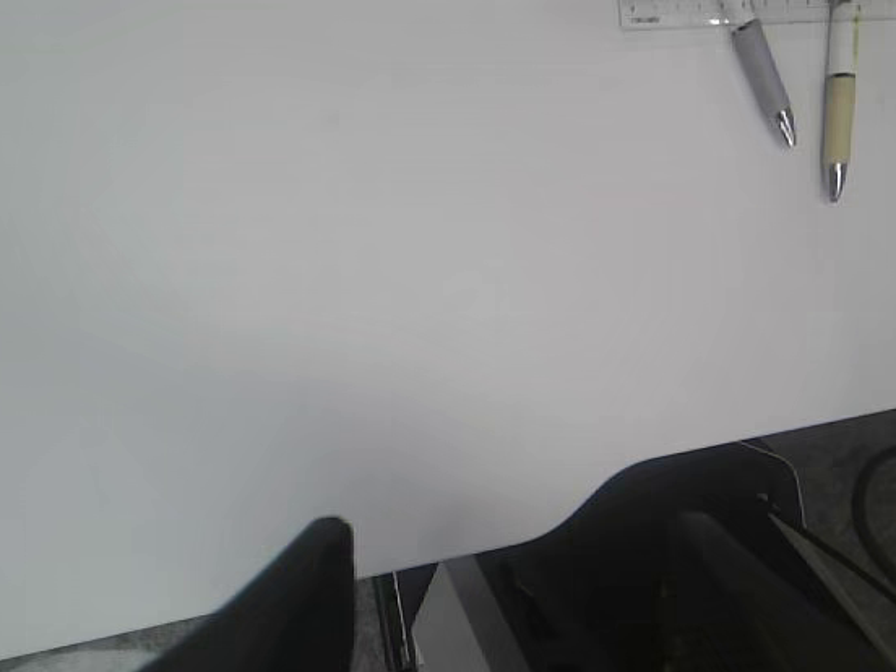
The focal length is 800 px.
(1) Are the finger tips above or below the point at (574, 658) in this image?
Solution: Above.
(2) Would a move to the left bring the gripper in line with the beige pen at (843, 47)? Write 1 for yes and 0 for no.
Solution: 0
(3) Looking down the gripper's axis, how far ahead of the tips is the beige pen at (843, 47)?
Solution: About 279 millimetres.
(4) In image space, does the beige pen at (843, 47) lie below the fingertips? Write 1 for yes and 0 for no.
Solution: 0.
